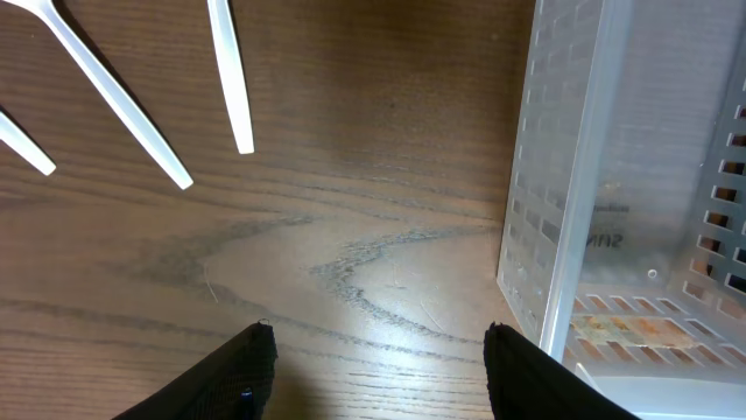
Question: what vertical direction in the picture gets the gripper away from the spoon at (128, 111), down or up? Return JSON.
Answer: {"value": "down"}

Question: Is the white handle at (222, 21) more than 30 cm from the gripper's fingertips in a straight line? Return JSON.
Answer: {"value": false}

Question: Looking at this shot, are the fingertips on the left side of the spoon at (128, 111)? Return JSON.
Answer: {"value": false}

